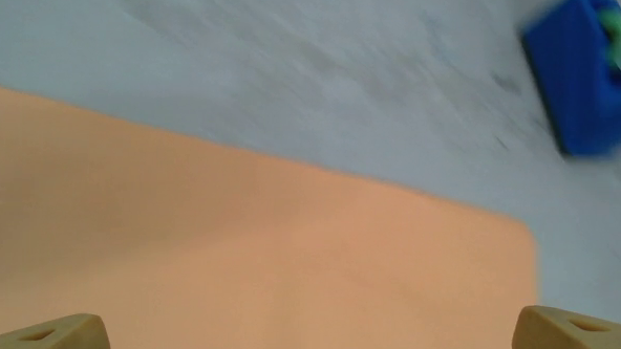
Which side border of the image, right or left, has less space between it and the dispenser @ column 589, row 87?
right
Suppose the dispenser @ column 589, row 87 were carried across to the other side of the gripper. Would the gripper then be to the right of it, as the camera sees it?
yes
